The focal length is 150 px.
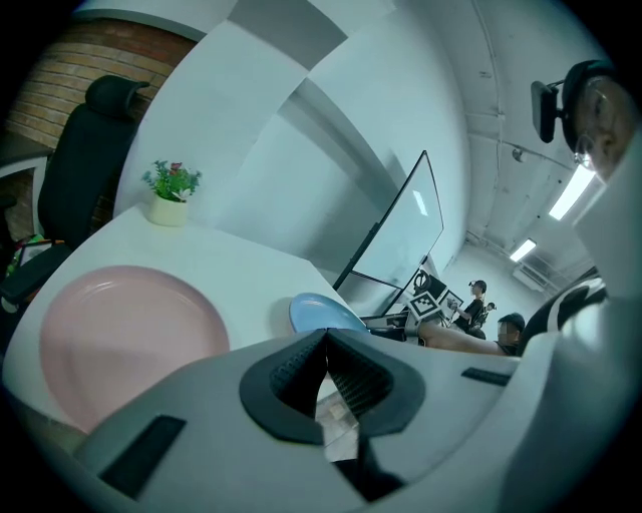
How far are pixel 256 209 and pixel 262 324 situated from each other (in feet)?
2.057

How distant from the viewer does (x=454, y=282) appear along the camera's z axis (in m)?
3.772

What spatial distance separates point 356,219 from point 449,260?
407.9 cm

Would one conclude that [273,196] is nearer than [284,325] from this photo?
No

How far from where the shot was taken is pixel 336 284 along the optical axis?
0.915 m

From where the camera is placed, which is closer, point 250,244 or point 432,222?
point 250,244

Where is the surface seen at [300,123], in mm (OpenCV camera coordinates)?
(-122, -664, 619)

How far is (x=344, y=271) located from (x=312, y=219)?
0.379 m

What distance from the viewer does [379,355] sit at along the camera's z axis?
6.4 centimetres

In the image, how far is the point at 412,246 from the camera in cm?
126.4

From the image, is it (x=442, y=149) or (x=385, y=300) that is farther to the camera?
(x=385, y=300)

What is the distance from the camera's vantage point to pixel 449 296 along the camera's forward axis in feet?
7.534

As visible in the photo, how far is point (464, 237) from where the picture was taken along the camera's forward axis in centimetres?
368.4

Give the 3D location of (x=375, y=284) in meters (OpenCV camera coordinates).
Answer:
(0.647, 0.369, 1.856)

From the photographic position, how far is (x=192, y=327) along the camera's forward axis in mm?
176

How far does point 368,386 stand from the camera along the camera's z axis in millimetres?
59

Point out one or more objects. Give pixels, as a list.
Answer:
- black chair [90, 150]
- pink plate [124, 337]
- small potted plant [170, 193]

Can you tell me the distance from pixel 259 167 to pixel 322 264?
0.795 meters
